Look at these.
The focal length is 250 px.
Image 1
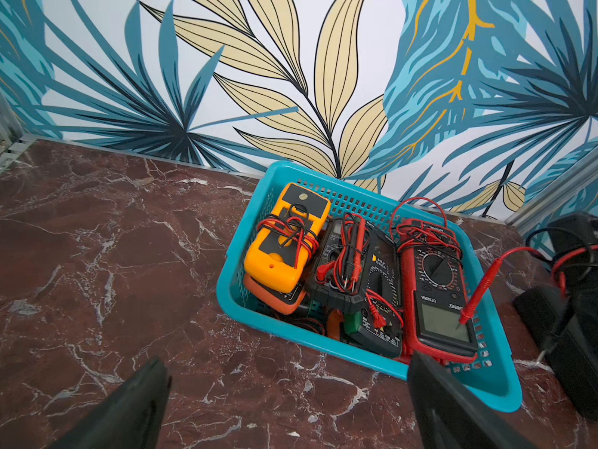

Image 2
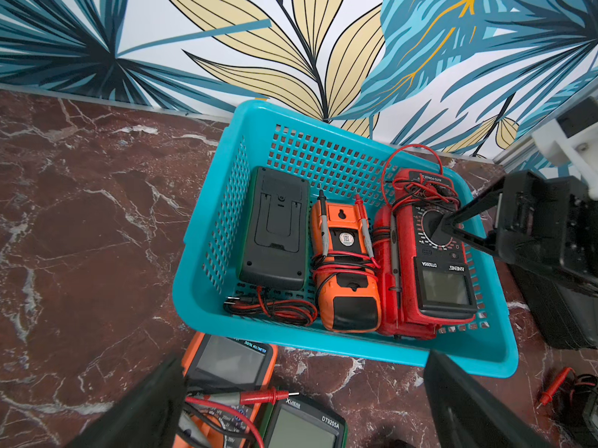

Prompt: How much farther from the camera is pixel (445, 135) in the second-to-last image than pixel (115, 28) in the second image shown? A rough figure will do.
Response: 212 mm

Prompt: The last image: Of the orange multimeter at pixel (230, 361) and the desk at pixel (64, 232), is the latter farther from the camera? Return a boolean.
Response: true

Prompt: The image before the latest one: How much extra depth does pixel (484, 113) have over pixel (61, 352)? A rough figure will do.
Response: 247 mm

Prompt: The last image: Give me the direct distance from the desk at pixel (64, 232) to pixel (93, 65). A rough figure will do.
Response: 235 mm

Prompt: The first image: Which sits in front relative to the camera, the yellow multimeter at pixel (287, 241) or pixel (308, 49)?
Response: the yellow multimeter at pixel (287, 241)

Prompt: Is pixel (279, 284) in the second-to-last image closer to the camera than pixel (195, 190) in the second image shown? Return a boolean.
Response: true

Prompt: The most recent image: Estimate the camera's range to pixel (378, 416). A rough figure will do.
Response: 295 mm

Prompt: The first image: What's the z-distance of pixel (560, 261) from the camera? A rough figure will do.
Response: 221 mm

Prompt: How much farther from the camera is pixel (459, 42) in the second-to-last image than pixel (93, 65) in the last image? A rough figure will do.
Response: 56 mm

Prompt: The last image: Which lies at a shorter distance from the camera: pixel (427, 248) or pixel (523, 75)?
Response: pixel (427, 248)

